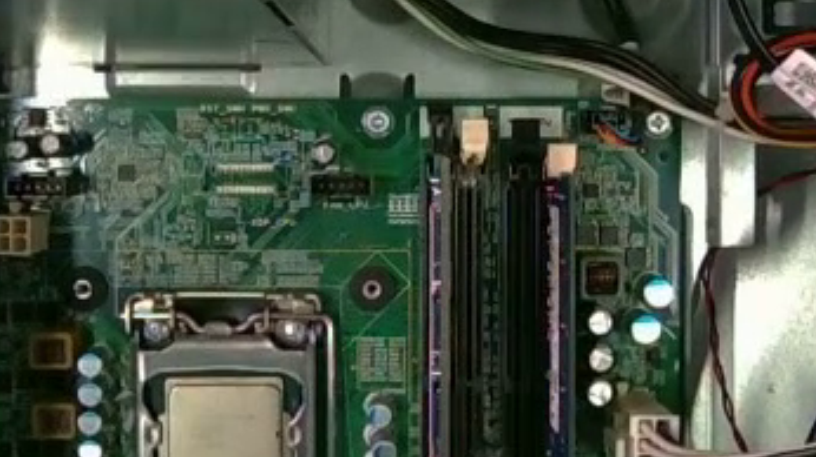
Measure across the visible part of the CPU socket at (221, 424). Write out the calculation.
Real size ~ 4.5 cm
Edges: (140, 424), (317, 424)
Apparent size = 317 - 140 = 177 px
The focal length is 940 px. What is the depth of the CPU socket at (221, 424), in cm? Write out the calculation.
Distance from the camera = focal length * real size / apparent size = 940 * 4.5 / 177 = 23.9 cm
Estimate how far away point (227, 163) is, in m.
0.242
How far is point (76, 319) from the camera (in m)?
0.242
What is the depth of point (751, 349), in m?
0.256
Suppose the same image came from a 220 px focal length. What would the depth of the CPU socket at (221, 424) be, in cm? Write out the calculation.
Distance from the camera = focal length * real size / apparent size = 220 * 4.5 / 177 = 5.6 cm
